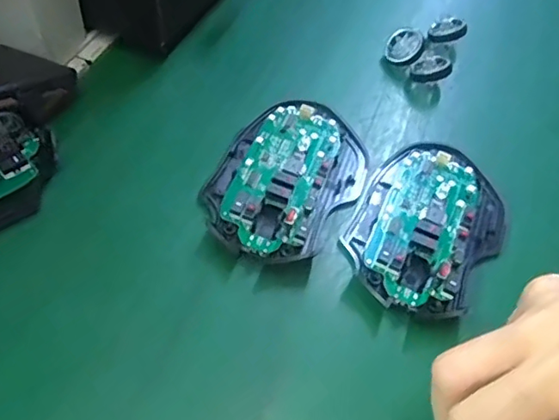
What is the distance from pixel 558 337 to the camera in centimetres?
17.2

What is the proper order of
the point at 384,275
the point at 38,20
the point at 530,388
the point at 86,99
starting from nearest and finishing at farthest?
1. the point at 530,388
2. the point at 384,275
3. the point at 38,20
4. the point at 86,99

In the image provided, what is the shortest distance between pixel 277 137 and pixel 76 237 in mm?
119

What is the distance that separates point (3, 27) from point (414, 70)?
25.0 cm

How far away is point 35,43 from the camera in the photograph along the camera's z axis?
300 millimetres

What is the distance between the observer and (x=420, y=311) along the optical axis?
25.5cm

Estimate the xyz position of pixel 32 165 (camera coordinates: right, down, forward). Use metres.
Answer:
(-0.125, -0.022, 0.270)

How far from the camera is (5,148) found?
0.26 m

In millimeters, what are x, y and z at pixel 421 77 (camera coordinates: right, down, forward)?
(92, -85, 347)

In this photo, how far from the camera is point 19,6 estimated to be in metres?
0.28

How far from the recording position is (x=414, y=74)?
0.35 meters

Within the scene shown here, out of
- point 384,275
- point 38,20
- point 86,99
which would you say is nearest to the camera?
point 384,275

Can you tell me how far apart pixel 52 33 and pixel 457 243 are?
24.8cm

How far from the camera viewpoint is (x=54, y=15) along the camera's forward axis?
0.983ft

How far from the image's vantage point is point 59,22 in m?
0.31

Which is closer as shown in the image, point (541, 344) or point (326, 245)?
point (541, 344)

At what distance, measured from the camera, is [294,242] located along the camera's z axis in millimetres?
264

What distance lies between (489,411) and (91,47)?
0.30m

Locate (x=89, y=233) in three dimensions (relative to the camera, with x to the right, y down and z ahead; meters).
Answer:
(-0.097, 0.012, 0.274)

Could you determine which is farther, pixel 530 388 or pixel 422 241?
pixel 422 241

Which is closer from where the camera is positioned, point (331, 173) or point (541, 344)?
point (541, 344)

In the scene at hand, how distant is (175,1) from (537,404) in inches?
15.31

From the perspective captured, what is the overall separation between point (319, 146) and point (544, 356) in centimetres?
16.7
